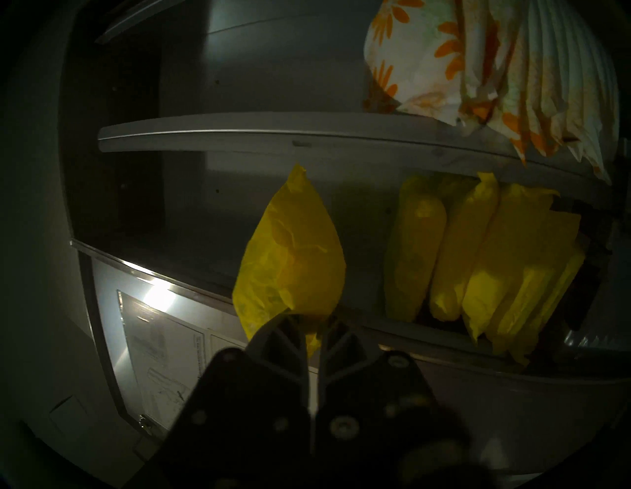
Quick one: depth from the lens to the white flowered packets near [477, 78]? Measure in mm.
It's about 80 millimetres away.

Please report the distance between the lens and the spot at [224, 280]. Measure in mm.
Its depth is about 181 millimetres.

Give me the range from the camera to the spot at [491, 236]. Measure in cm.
Roughly 11.2 centimetres from the viewpoint.

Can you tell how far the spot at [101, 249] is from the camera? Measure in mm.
212 millimetres from the camera.

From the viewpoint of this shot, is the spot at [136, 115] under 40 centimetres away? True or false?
true

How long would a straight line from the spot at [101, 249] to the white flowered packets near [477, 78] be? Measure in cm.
Approximately 31.8 centimetres.

